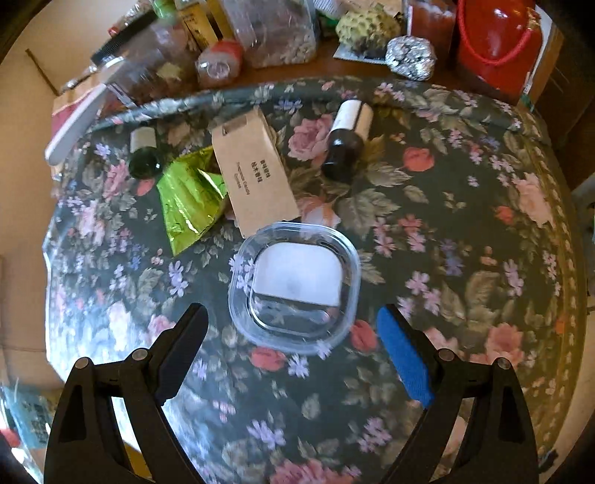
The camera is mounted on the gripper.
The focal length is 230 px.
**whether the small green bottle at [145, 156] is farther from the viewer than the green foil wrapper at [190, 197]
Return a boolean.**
True

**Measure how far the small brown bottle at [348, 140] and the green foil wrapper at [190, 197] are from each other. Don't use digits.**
Twelve centimetres

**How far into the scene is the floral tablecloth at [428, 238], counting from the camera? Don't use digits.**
Twelve centimetres

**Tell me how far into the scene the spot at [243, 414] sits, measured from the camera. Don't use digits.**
Twelve centimetres

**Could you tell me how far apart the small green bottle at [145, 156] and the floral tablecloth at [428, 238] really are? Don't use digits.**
Twenty-five centimetres

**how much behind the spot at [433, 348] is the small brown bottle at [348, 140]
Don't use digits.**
Seven centimetres

